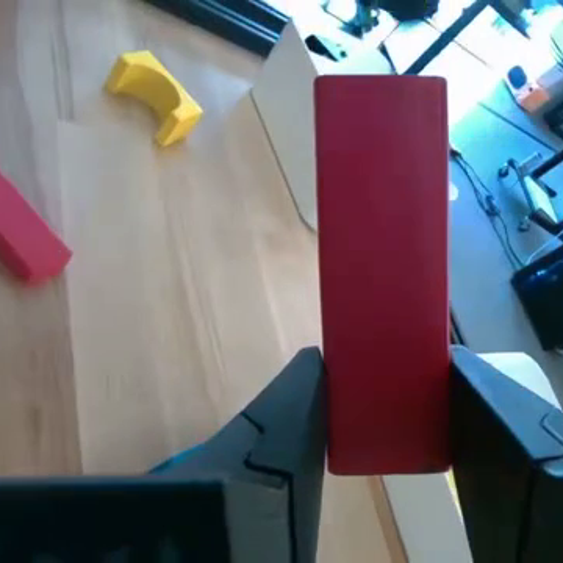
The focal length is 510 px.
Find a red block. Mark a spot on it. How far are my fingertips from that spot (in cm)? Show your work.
Where the fingertips would meet: pixel (383, 369), depth ≈ 10.9 cm
Red block: pixel (380, 111), depth ≈ 9.0 cm
Ahead = object depth − fingertip depth = 9.0 − 10.9 = -1.9 cm
Right of the fingertips ≈ -0.2 cm
Down from the fingertips ≈ -4.9 cm
Total distance = √(ahead² + right² + down²) = √((-1.9)² + (-0.2)² + (-4.9)²) = 5.3 cm
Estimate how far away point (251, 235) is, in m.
0.386
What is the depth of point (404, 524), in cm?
33.9
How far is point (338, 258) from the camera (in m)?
0.092
